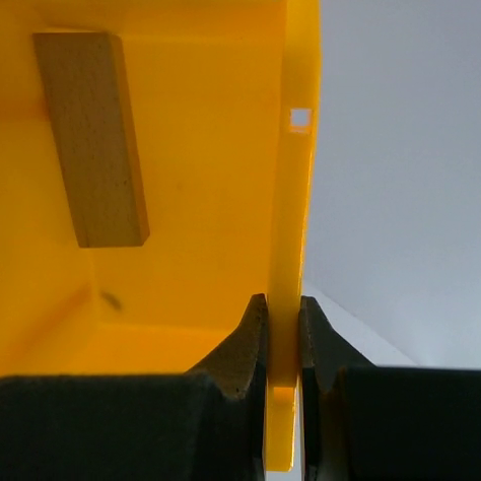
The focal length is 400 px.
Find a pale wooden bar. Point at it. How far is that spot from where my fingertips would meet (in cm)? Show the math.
Where the fingertips would meet: pixel (286, 291), depth ≈ 14.9 cm
Pale wooden bar: pixel (91, 136), depth ≈ 17.7 cm
Forward = object depth - fingertip depth = 17.7 - 14.9 = 2.8 cm
Right of the fingertips ≈ -8.7 cm
Down from the fingertips ≈ -6.6 cm
Straight-line distance = √(forward² + right² + down²) = √(2.8² + (-8.7)² + (-6.6)²) = 11.3 cm
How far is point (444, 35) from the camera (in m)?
0.382
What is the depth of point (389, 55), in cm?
40.9
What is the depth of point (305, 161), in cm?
10.8
